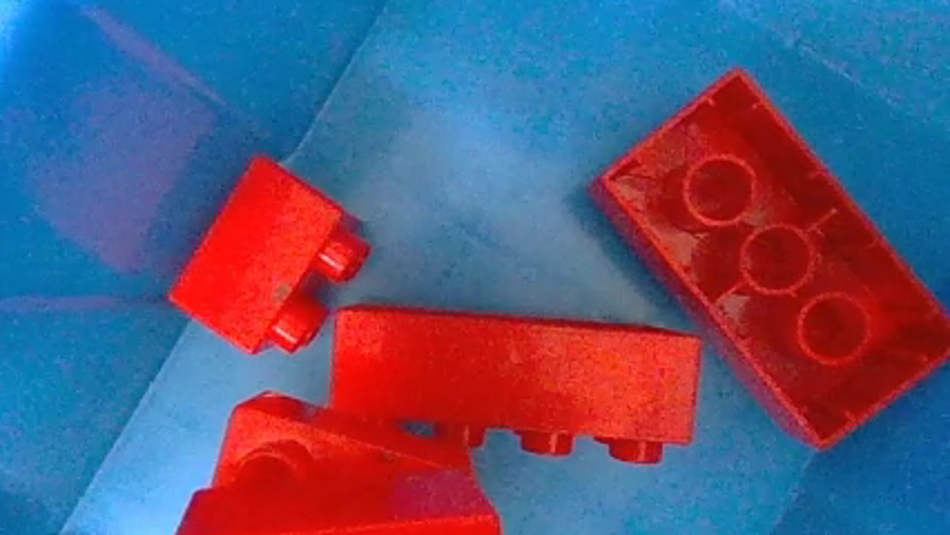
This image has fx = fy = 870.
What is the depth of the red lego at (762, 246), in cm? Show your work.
Actual size ≈ 6.3 cm
Edge pixels: (662, 127), (891, 400)
Size in the image = √((891 - 662)² + (400 - 127)²) = 356 px
Depth = focal length × actual size / size in the image = 870 × 6.3 / 356 = 15.4 cm
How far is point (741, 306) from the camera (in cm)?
16.4
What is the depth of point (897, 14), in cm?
14.5
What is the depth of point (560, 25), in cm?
17.7
